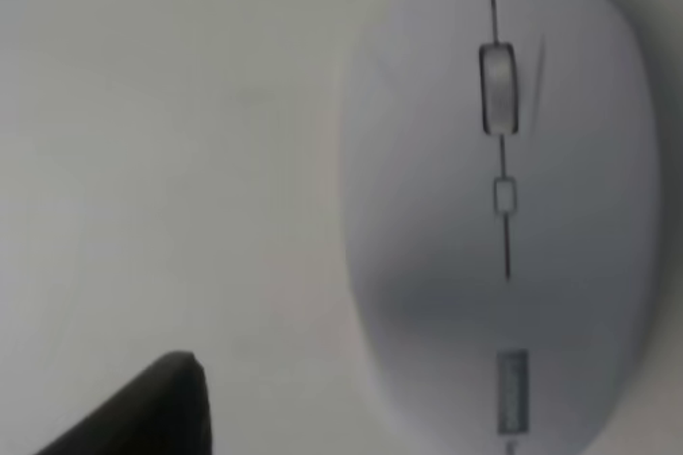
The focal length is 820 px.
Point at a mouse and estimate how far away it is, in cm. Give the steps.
Pixel: (500, 154)
Opposite edges: (343, 224), (659, 224)
Size in pixels = 659 - 343 = 316 px
Real size ≈ 5.8 cm
Depth = focal length * real size / size in pixels = 820 * 5.8 / 316 = 15.1 cm
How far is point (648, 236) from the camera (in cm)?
14.9
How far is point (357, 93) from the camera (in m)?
0.153
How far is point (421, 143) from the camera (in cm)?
14.6
